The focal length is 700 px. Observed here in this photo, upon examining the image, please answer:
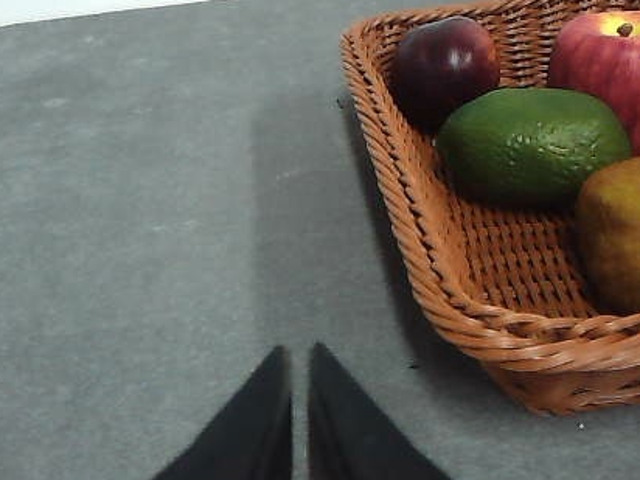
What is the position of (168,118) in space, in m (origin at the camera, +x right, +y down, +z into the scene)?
(-0.104, -0.084, 0.480)

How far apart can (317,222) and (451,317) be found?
0.525ft

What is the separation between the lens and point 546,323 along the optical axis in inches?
8.04

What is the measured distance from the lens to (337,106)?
47.3 cm

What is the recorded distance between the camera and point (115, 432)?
266mm

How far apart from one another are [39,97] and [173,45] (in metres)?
0.125

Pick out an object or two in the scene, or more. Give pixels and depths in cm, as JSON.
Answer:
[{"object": "wicker basket", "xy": [522, 289], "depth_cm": 29.4}, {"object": "green fruit", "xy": [532, 145], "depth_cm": 30.5}]

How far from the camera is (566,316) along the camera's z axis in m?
0.281

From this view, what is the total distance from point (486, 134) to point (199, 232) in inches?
6.02

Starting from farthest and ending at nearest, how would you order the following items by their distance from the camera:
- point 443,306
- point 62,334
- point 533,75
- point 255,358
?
point 533,75
point 62,334
point 255,358
point 443,306

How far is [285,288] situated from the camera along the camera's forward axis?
32.5cm

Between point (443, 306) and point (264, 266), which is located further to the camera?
point (264, 266)

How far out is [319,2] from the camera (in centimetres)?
65.9

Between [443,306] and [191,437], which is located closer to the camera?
[443,306]

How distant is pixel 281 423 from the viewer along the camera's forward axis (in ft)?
0.327

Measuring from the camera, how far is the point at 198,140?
1.476 feet

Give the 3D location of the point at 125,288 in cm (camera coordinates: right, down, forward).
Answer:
(-9.2, 2.3, 33.4)

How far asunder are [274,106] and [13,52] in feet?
0.967
